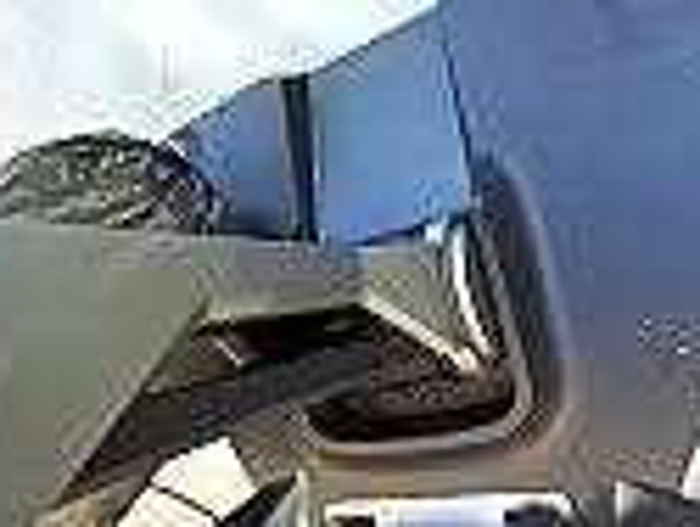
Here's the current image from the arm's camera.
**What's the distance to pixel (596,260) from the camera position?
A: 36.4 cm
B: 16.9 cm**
A: 36.4 cm

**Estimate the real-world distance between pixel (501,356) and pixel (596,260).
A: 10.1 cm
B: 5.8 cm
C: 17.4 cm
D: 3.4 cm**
A: 10.1 cm

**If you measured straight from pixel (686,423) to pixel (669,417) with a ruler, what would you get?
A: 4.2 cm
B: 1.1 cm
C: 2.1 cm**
B: 1.1 cm

